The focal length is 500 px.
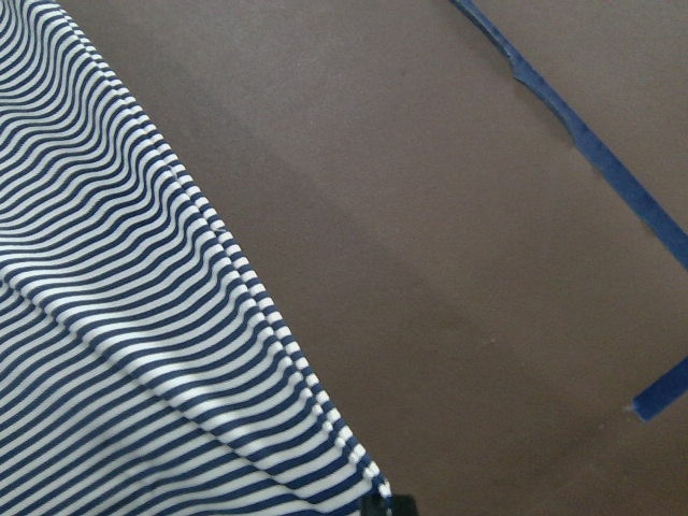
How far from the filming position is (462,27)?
9.27 inches

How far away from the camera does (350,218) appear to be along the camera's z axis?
0.734 ft

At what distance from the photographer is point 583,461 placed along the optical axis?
19.7 centimetres

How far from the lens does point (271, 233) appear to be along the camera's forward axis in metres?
0.226

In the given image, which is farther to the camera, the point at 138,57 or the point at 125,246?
the point at 138,57

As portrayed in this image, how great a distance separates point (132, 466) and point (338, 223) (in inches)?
4.91

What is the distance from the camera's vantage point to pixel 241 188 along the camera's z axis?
0.231 m

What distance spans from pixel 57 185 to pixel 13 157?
2.8 centimetres

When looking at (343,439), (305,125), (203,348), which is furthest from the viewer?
(305,125)

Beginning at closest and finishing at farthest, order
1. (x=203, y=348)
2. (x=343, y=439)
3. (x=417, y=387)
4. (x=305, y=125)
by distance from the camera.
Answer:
(x=343, y=439), (x=203, y=348), (x=417, y=387), (x=305, y=125)

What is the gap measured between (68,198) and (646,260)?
0.249 metres

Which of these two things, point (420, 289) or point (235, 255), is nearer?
point (235, 255)

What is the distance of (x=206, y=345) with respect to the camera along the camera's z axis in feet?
0.609

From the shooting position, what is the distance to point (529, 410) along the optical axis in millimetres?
203

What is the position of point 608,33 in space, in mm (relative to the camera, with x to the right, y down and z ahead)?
(121, -103, 228)

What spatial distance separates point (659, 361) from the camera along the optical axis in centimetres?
20.2

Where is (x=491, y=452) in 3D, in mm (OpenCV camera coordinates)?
(59, 79, 201)

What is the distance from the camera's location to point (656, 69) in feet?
0.733

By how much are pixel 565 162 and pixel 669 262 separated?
2.34 inches

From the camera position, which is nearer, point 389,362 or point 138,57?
point 389,362

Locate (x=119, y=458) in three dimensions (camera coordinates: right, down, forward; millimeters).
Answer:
(-81, 72, 178)

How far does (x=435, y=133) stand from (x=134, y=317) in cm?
15.1

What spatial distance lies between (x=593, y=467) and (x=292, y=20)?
240 mm
